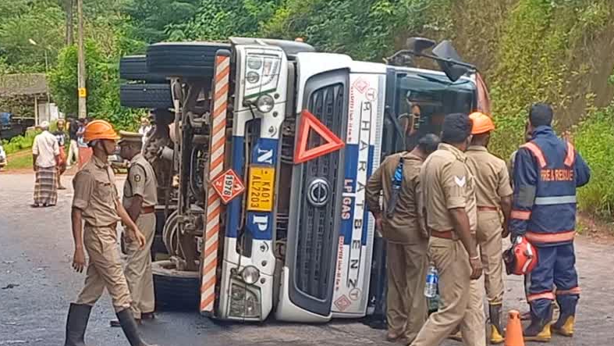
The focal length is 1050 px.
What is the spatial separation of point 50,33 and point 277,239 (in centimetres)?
5123

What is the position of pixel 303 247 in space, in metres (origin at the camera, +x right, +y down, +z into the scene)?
(-0.02, 0.57, 8.06)

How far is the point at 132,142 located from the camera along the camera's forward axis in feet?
28.3

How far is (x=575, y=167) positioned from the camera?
7.95 metres

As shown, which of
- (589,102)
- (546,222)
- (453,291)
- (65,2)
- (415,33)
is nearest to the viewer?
(453,291)

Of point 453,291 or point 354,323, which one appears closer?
point 453,291

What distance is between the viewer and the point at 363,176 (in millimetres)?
8111

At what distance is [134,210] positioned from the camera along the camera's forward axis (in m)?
8.50

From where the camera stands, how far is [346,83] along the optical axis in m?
8.06

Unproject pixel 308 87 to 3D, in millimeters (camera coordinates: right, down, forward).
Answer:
(12, -649, 7963)

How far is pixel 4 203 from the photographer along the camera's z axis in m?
19.5

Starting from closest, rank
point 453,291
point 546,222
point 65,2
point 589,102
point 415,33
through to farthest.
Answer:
1. point 453,291
2. point 546,222
3. point 589,102
4. point 415,33
5. point 65,2

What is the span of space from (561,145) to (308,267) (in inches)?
83.0

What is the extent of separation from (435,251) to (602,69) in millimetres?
11930

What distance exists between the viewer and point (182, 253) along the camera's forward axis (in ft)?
29.6

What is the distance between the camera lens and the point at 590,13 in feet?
58.1

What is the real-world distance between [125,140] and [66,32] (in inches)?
1792

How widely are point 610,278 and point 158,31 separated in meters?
29.1

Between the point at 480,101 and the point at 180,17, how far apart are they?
30.2m

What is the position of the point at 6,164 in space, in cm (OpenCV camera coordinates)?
(-975, -28, 3392)

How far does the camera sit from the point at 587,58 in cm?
1779

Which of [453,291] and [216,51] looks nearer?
[453,291]

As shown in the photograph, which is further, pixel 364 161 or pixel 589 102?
pixel 589 102
